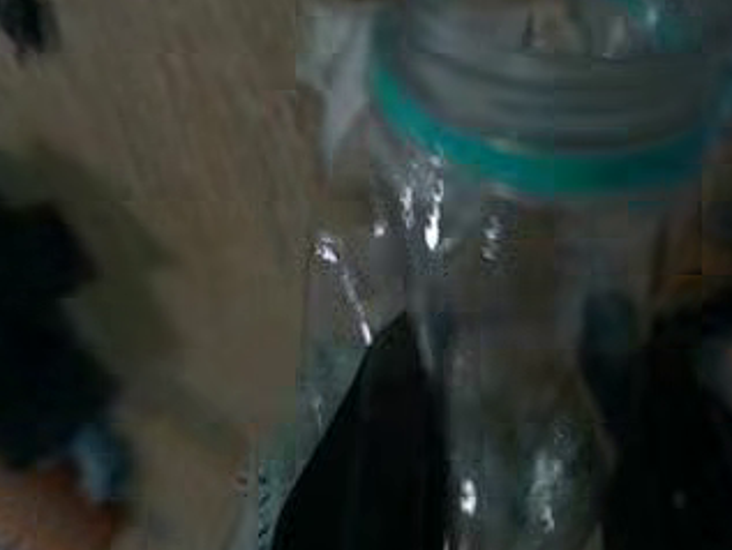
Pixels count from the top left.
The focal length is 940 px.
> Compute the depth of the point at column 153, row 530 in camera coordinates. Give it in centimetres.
Approximately 37.4 cm.
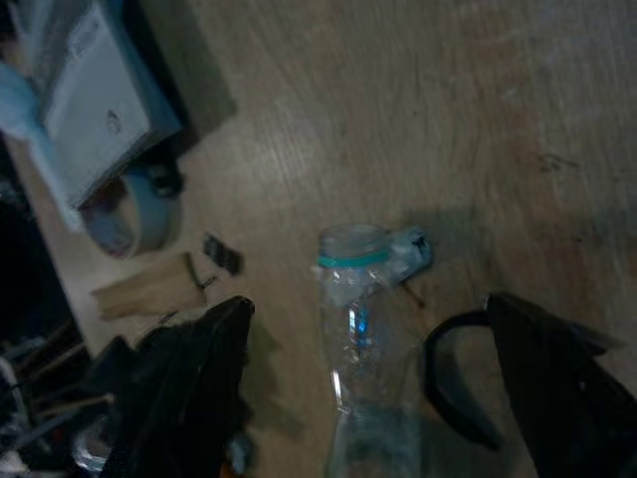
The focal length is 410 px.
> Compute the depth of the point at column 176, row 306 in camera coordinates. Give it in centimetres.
Approximately 30.4 cm.
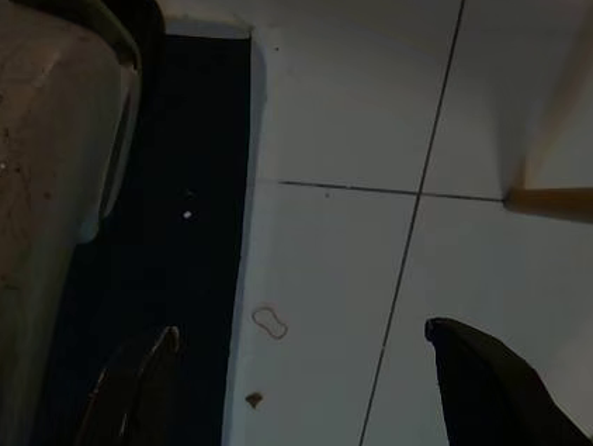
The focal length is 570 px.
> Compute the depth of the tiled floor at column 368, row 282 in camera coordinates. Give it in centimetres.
Approximately 69.6 cm.
